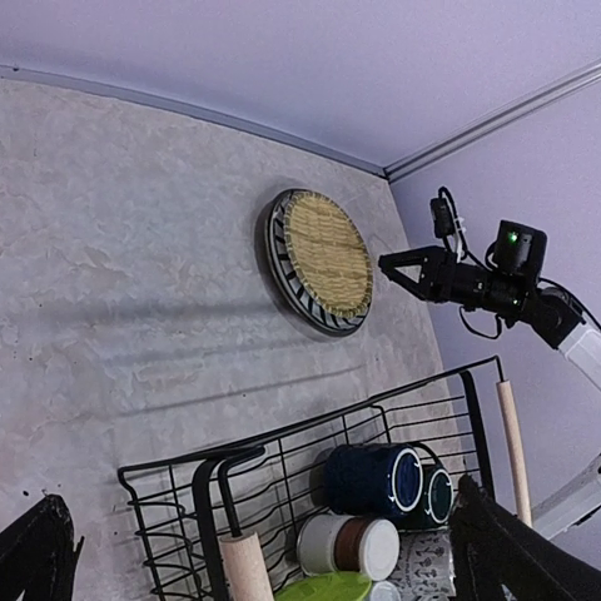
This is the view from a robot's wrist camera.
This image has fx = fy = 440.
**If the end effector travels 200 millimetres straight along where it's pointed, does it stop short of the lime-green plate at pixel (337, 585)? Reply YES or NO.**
NO.

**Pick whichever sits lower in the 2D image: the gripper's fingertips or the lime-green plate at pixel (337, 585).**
The lime-green plate at pixel (337, 585).

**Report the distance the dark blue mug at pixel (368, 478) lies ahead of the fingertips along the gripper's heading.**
24.0 centimetres.

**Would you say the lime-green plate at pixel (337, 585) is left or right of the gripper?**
Right.

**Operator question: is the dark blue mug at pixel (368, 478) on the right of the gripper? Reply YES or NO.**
YES.

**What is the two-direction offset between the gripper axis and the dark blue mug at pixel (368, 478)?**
Right: 12.0 centimetres, down: 26.8 centimetres.

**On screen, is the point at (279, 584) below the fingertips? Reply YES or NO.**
YES.

